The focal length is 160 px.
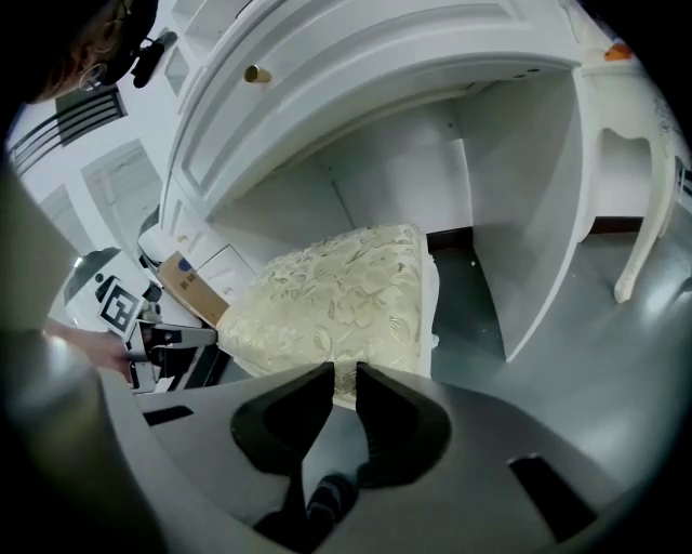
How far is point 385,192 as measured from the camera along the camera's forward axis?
0.68 meters

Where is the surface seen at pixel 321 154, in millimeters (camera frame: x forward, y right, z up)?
(622, -112, 561)

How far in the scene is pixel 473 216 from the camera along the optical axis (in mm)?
596

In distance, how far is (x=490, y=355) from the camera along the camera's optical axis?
0.39 meters

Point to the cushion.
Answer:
[335,299]

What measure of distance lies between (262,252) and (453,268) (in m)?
0.77

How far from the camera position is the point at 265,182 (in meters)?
0.42

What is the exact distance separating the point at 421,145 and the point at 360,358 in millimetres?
741

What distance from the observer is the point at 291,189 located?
1.673 ft

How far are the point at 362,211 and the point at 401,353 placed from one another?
782 millimetres

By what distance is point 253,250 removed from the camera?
41.3cm

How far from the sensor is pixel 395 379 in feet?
0.24

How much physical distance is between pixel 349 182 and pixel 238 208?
1.689ft

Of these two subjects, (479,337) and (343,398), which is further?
(479,337)

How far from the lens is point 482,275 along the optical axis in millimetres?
576

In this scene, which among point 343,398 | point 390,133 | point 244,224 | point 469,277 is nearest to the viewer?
point 343,398

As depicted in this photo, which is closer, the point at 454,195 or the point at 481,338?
the point at 481,338

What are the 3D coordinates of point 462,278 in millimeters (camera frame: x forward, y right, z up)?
(622, 500, 4)
